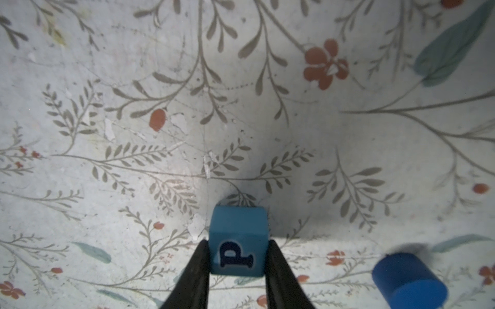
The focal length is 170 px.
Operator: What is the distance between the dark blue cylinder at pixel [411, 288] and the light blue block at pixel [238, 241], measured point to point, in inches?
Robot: ~3.8in.
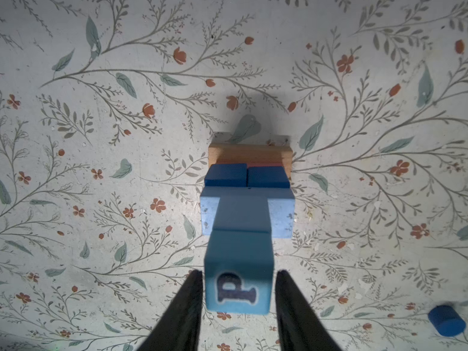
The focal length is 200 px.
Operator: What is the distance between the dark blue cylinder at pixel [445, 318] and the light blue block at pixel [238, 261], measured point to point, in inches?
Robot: ~12.4in.
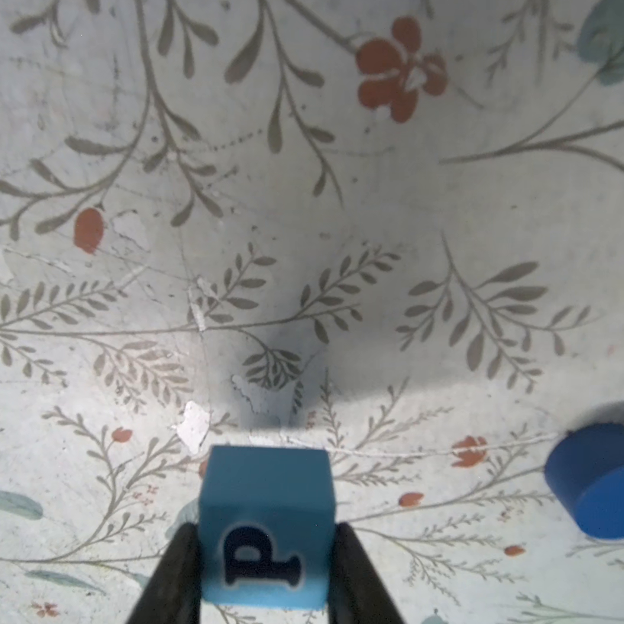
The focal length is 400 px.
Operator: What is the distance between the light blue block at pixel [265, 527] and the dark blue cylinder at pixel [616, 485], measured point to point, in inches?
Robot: ~4.1in.
